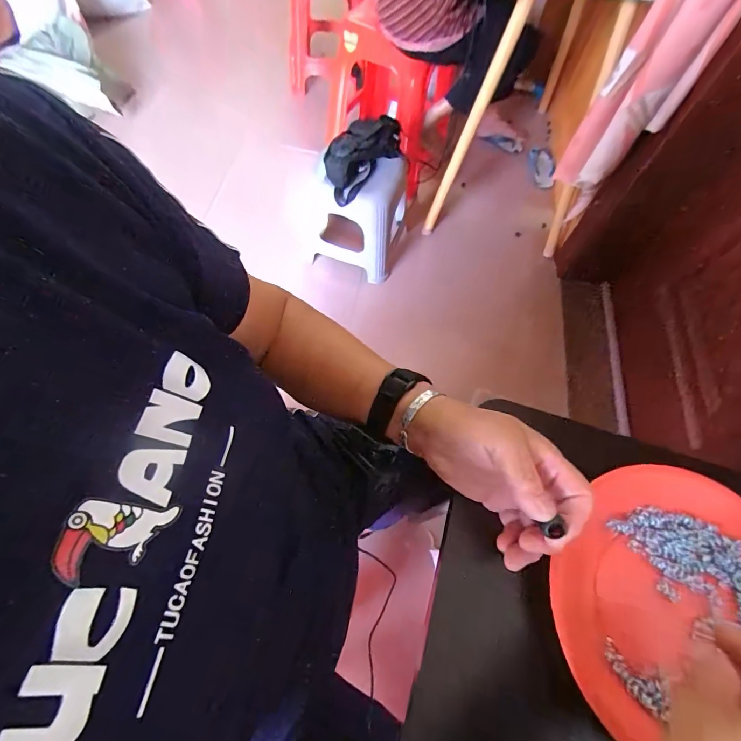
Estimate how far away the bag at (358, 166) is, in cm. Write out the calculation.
Edges: (329, 182), (398, 121)
Real size ≈ 27.2 cm
Apparent size = sqrt((398 - 329)^2 + (182 - 121)^2) = 92 px
Focal length ≈ 390 px
Distance = focal length * real size / apparent size = 390 * 27.2 / 92 = 115.3 cm
